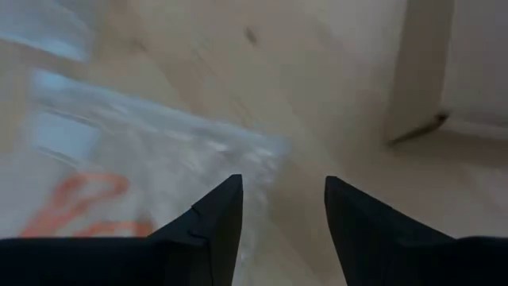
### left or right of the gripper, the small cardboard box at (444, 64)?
Right.

